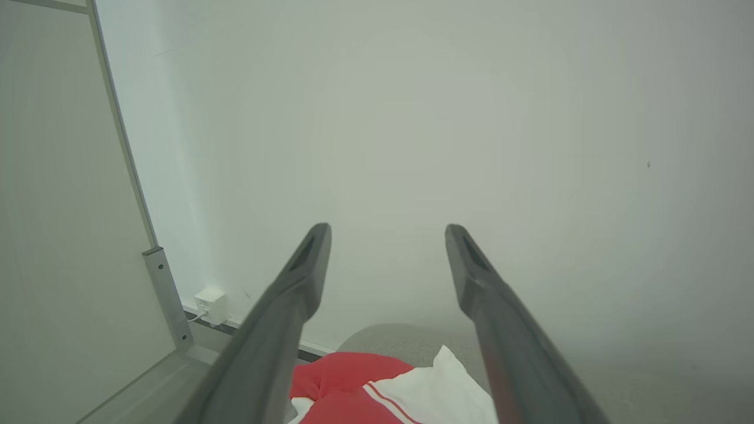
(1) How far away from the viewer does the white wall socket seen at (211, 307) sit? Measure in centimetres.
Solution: Roughly 83.4 centimetres.
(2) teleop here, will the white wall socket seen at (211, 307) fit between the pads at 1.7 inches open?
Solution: Nope.
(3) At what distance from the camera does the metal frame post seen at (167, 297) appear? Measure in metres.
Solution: 0.706 metres from the camera.
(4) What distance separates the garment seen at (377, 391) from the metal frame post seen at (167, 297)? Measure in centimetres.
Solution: Close to 66.2 centimetres.
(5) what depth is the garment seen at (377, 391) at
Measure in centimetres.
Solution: The camera is 31.2 centimetres from the garment seen at (377, 391).
